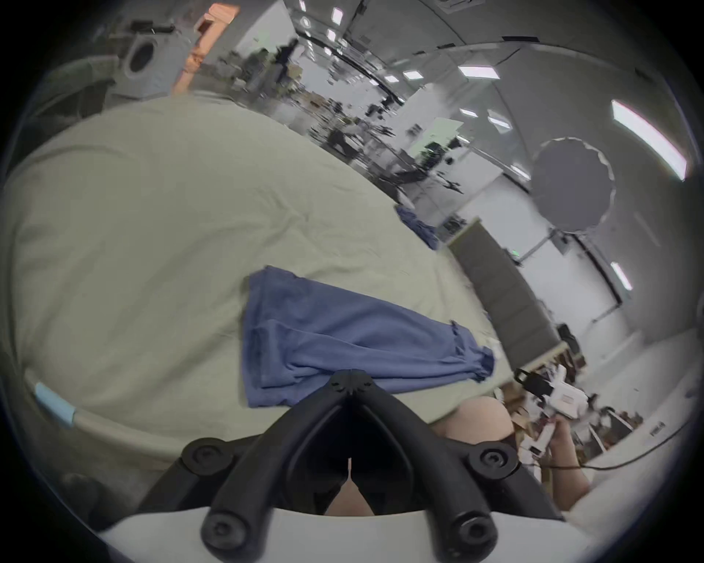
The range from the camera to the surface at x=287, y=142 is 64.2 cm.
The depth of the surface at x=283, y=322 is 21.5 cm.
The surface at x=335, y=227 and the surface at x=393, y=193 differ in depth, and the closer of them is the surface at x=335, y=227.
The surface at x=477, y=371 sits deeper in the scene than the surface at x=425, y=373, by 15.5 cm.
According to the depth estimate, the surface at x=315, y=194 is 49.3 cm from the camera.
